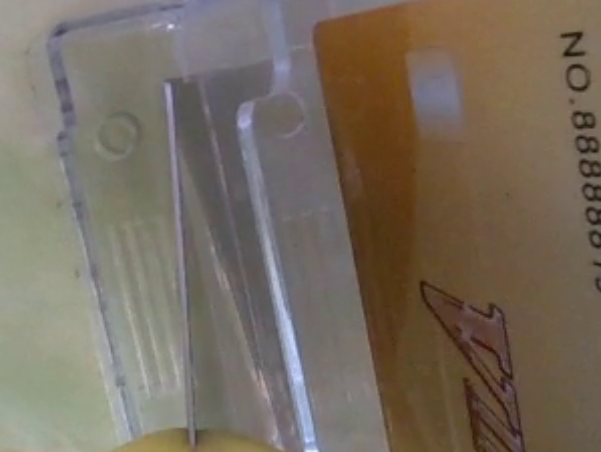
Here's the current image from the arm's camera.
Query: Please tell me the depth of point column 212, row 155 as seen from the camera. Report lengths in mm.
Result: The depth is 138mm.
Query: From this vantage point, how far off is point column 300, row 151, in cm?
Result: Depth: 14.0cm.
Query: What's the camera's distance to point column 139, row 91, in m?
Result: Depth: 0.133m.
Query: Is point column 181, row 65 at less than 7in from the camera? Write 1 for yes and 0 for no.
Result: 1
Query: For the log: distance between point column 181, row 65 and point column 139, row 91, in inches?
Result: 0.3in
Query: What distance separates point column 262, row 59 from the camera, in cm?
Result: The depth is 13.7cm.
